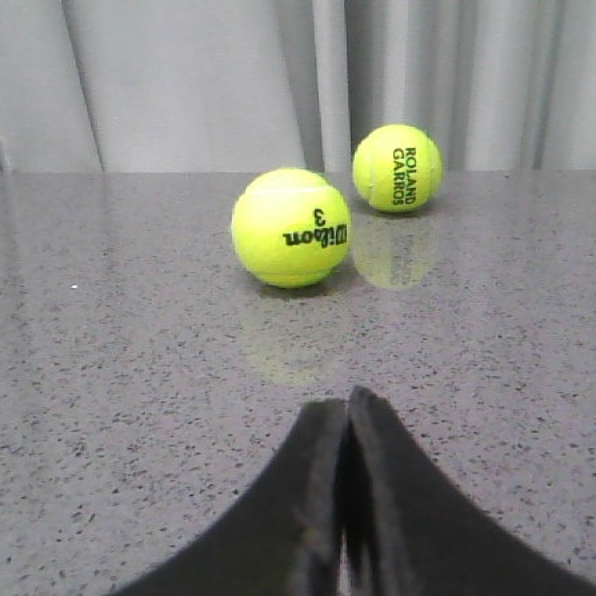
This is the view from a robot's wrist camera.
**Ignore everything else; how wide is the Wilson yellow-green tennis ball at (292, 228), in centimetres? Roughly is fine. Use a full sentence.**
The physical width of the Wilson yellow-green tennis ball at (292, 228) comes out to 7 centimetres.

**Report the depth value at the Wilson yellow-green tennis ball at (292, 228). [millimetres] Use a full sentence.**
From the viewpoint of this photo, the Wilson yellow-green tennis ball at (292, 228) is 346 millimetres away.

